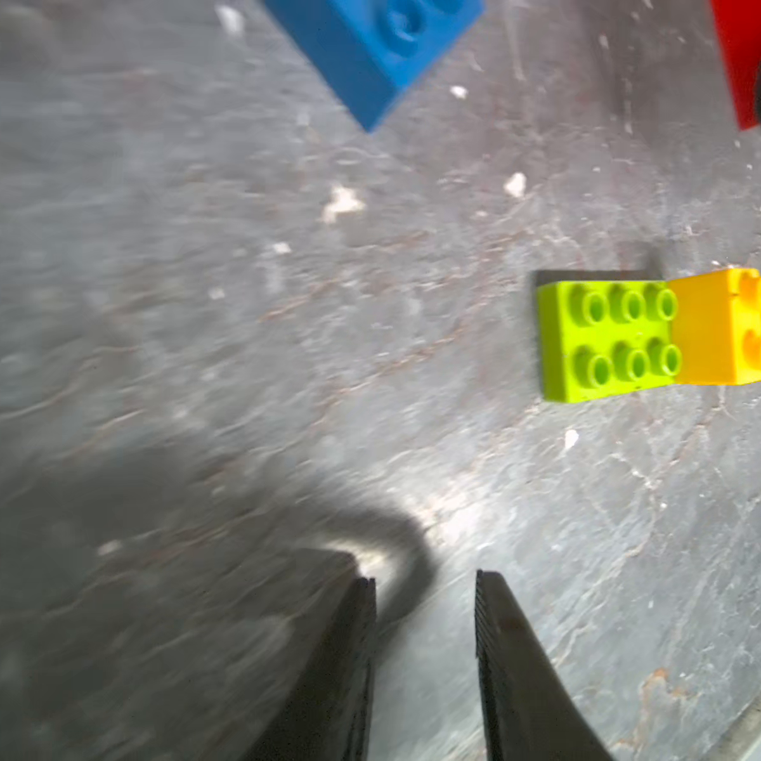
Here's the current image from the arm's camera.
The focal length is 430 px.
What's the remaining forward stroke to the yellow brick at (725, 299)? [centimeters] 5.5 centimeters along the approach axis.
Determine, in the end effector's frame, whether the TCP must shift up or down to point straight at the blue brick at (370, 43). To aim directly at the blue brick at (370, 43), the end effector must shift, in its own frame, up.
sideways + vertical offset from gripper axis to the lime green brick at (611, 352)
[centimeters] Move the gripper 5.4 centimeters to the right and 3.6 centimeters up.
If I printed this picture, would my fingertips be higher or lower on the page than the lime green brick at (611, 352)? The fingertips are lower in the picture.
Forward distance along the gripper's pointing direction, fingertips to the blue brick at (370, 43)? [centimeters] Roughly 3.6 centimeters.
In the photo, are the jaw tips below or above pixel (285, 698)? In the photo, the jaw tips are above pixel (285, 698).
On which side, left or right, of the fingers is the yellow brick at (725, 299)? I'm going with right.
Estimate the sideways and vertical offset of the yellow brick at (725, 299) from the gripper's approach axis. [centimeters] The sideways and vertical offset from the gripper's axis to the yellow brick at (725, 299) is 8.7 centimeters to the right and 4.8 centimeters up.
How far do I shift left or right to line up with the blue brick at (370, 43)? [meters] My estimate is 0.010 meters to the left.
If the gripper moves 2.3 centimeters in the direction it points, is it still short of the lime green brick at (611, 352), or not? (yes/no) Yes
